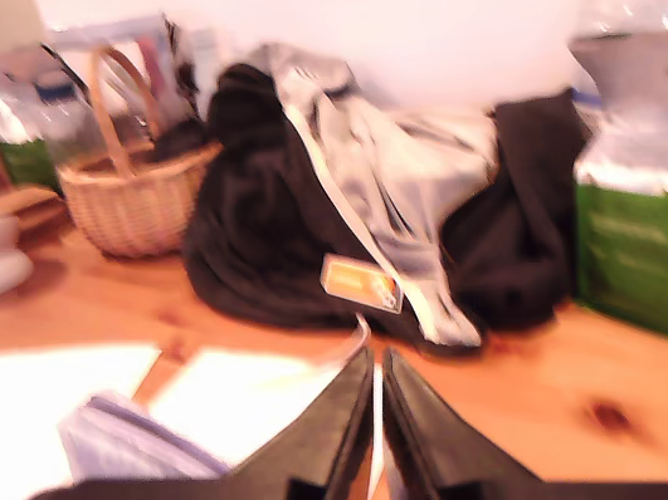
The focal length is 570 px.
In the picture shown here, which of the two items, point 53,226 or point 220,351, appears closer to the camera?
point 220,351

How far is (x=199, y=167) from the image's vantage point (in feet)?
2.451

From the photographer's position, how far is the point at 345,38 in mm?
806

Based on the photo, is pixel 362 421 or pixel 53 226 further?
pixel 53 226

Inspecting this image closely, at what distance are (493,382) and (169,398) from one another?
0.272 m

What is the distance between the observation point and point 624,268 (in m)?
0.465

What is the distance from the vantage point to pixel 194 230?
67.1 cm

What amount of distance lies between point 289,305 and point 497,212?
224mm

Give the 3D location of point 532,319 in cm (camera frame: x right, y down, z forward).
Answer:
(17.9, 6.3, 50.4)

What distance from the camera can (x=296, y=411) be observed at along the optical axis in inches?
17.98

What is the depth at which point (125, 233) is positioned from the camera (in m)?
0.747

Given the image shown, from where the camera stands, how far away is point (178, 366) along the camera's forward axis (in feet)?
1.767

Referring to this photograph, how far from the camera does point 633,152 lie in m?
0.449

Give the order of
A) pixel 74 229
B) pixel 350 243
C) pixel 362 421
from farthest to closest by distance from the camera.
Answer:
1. pixel 74 229
2. pixel 350 243
3. pixel 362 421

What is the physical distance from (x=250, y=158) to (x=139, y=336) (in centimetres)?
23.5

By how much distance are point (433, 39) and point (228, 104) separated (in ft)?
0.931

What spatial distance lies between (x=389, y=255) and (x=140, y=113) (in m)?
0.475

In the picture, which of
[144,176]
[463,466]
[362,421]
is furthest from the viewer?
[144,176]

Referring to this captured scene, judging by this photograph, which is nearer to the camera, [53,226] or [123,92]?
[123,92]

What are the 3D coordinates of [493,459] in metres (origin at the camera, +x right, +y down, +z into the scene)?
(0.024, 0.031, 0.083)

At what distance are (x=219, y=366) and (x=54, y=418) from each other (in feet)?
0.451

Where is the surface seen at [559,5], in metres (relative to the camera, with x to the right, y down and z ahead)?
(0.254, -0.276, 0.629)

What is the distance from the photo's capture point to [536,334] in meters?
0.499
